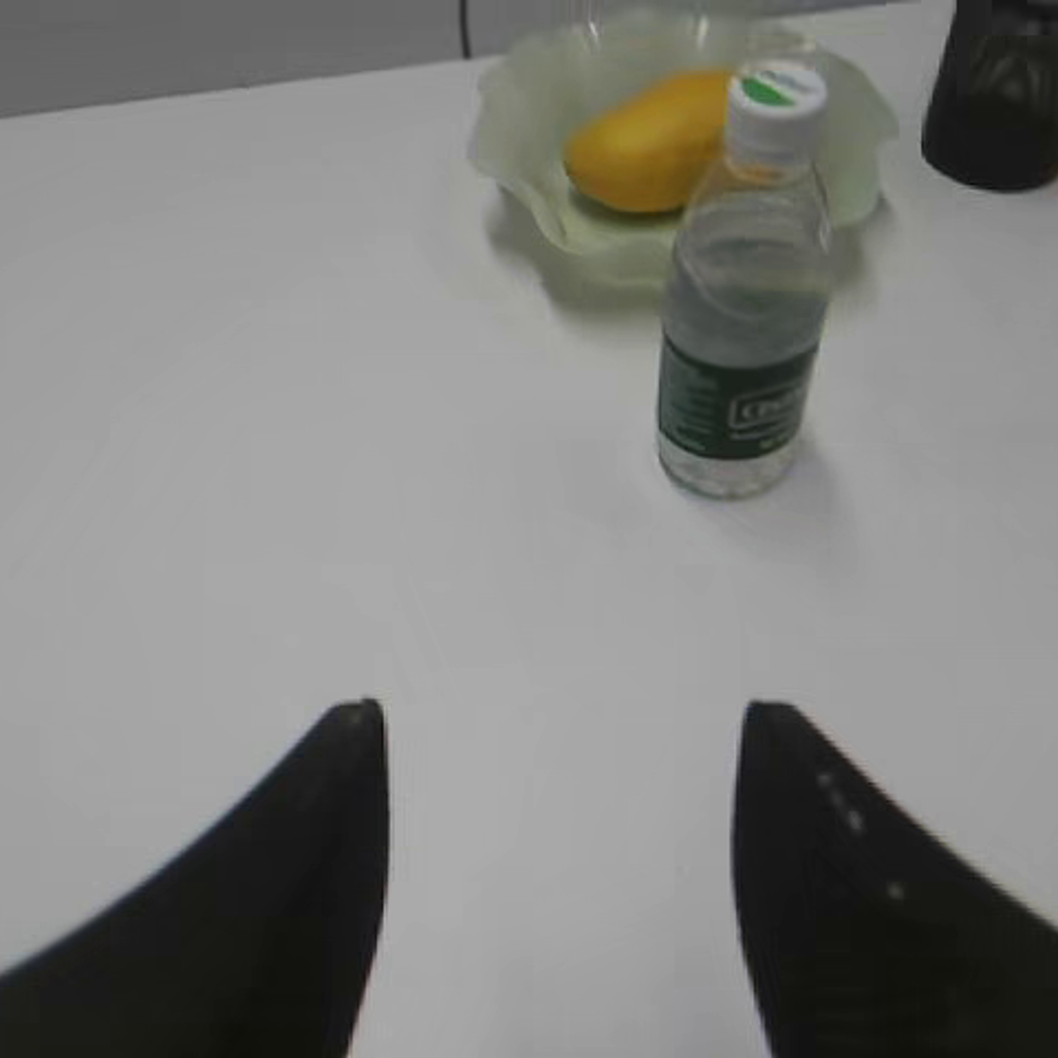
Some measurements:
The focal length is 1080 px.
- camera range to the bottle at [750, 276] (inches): 14.1
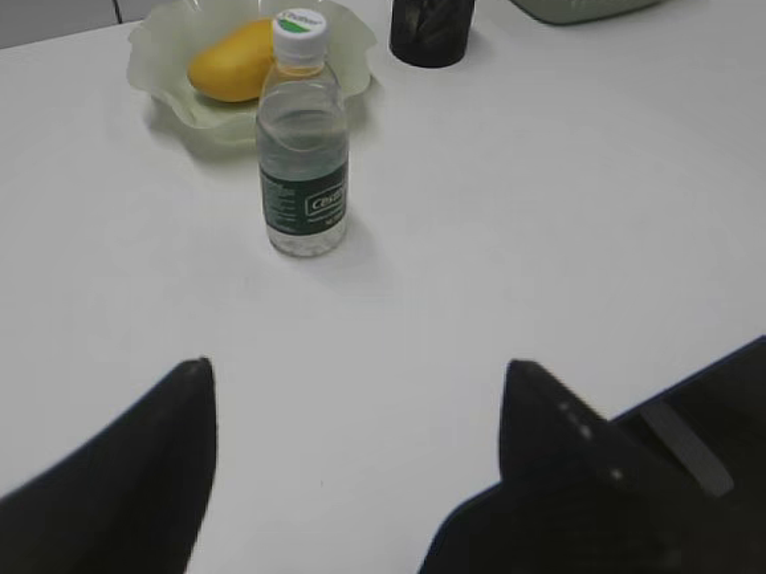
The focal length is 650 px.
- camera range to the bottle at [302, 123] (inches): 14.7
